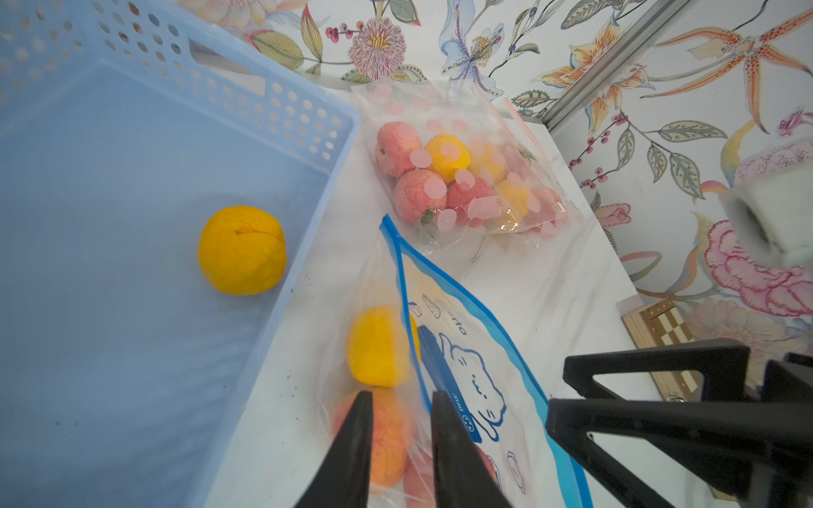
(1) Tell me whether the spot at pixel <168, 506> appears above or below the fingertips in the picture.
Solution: below
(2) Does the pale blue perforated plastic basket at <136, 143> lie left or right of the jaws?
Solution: left
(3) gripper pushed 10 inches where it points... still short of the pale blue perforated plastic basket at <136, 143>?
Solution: no
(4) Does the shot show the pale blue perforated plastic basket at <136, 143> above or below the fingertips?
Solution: above
